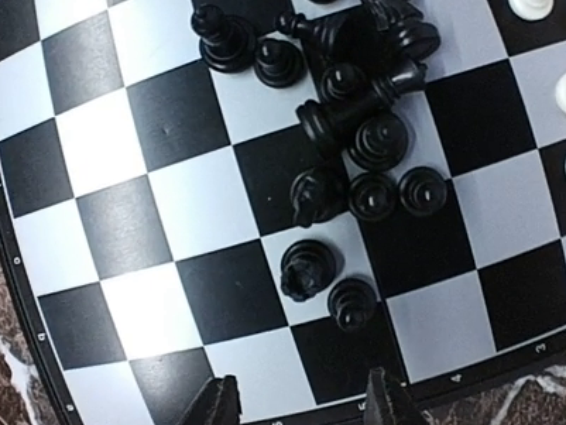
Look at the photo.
In this image, is the black pawn at (421, 187) less than 11 cm from the tips of the fingers?
Answer:
yes
Estimate the gripper-frame move that brings the fingertips to the board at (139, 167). Use cm.
Answer:
left: 5.6 cm, up: 1.4 cm, forward: 8.1 cm
